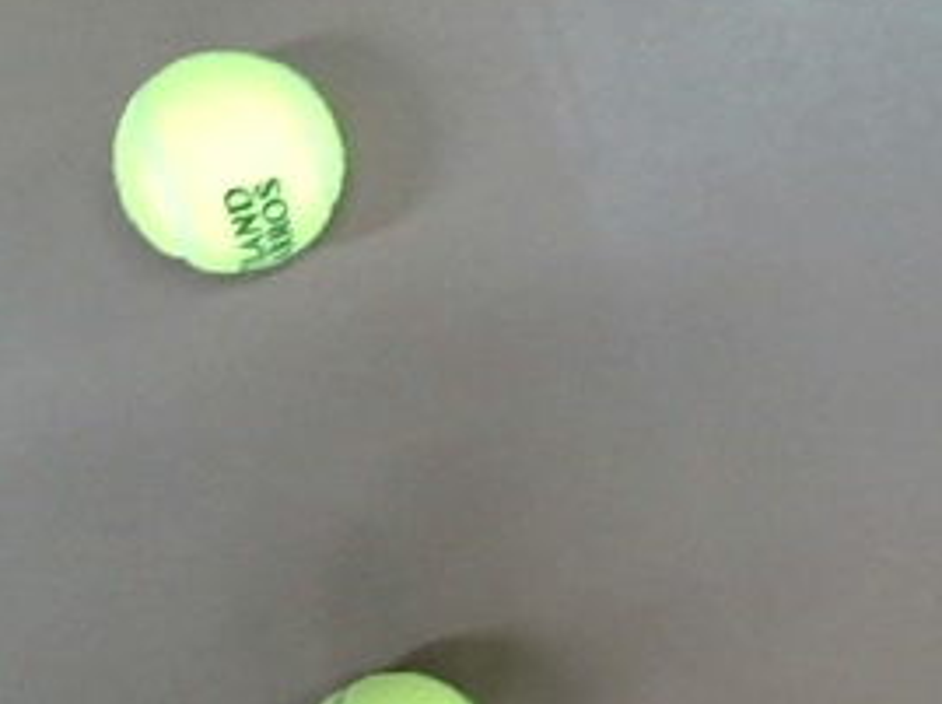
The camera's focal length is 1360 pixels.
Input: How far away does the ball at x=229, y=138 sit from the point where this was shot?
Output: Estimated at 38.6 cm.
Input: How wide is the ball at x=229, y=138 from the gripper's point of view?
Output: Somewhere near 6.6 cm.
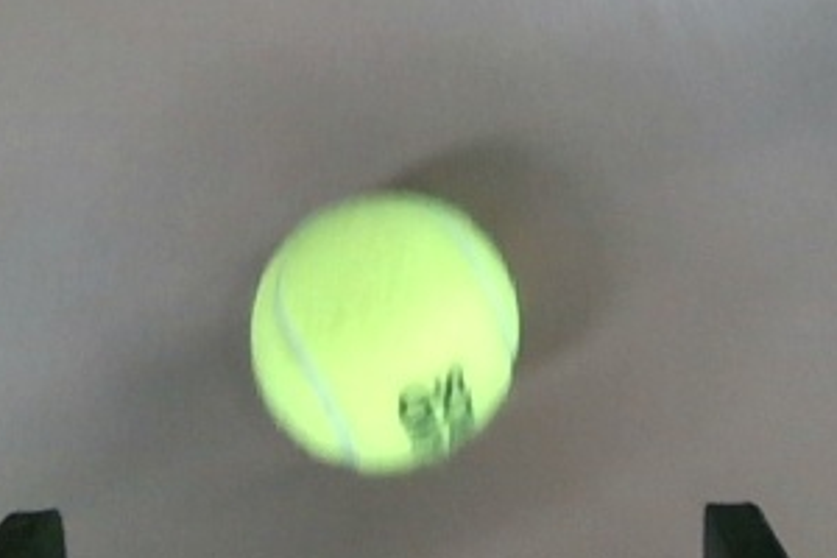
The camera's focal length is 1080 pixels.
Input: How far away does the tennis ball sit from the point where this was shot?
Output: Estimated at 24.8 cm.
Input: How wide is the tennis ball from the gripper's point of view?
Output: Somewhere near 6.4 cm.
